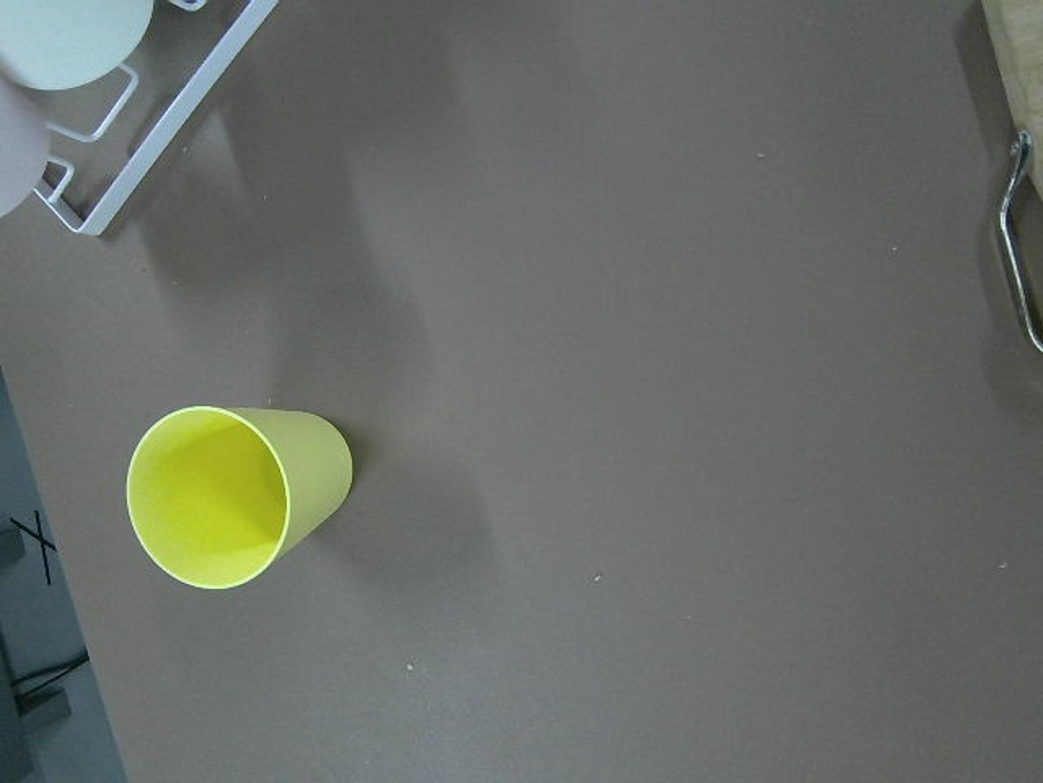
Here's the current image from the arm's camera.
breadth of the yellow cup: 96 mm.
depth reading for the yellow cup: 373 mm.
